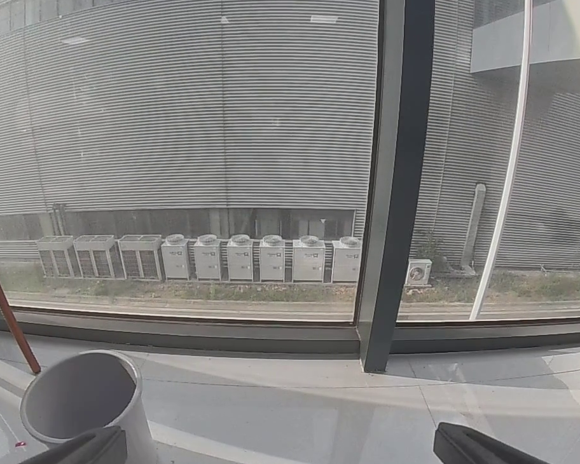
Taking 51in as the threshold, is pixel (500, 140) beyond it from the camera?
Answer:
no
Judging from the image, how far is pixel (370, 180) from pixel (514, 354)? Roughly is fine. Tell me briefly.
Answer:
The distance is about 29in.
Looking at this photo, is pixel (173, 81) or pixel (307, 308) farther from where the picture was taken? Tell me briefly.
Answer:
My answer is pixel (307, 308).
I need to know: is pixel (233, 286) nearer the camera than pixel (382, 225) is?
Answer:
no
